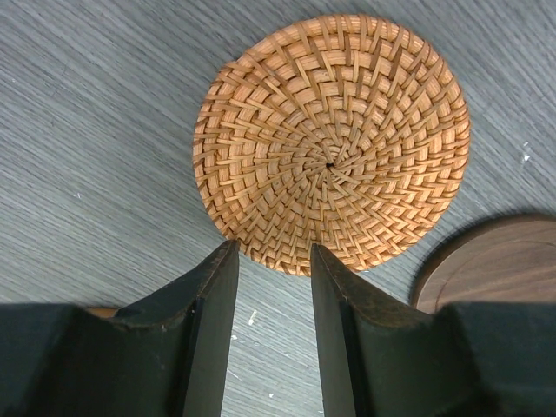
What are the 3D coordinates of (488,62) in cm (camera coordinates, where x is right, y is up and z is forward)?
(7.5, 5.2, 11.9)

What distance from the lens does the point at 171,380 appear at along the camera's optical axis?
2.47 inches

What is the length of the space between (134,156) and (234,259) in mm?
57

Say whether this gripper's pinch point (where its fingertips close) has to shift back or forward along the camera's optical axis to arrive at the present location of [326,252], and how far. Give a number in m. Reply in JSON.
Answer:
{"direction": "back", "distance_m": 0.023}

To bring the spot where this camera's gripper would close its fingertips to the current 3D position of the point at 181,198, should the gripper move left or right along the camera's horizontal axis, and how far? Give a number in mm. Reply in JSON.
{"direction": "left", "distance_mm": 39}

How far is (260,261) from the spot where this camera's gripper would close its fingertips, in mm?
9

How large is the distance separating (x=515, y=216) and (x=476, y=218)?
0.055 feet

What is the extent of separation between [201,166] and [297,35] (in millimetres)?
57

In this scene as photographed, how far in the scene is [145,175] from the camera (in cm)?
13.8

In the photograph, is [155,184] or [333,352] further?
[155,184]

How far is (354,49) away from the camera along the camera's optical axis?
0.113 metres

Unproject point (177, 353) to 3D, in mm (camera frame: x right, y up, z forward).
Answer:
(-18, -25, 60)

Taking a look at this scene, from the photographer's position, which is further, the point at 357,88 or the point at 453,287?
the point at 453,287

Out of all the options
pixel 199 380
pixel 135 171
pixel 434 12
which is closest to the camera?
pixel 199 380

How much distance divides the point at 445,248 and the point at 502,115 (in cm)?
6.1

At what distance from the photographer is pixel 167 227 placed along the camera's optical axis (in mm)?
150

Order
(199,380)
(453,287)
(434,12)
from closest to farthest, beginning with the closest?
(199,380) < (434,12) < (453,287)

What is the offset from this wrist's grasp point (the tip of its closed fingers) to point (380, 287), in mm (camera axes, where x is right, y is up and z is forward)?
(53, -21, 18)

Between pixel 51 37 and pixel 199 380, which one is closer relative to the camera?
pixel 199 380

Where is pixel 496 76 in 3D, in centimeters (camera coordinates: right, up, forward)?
(7.9, 4.8, 12.1)

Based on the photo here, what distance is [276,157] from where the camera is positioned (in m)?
0.133

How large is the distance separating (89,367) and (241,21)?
0.110 metres

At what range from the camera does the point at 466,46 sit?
11.7 centimetres

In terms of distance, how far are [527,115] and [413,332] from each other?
12.6 centimetres

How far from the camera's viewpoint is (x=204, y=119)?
12.3 cm

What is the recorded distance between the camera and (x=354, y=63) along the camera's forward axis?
4.53 inches

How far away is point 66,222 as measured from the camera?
14.8cm
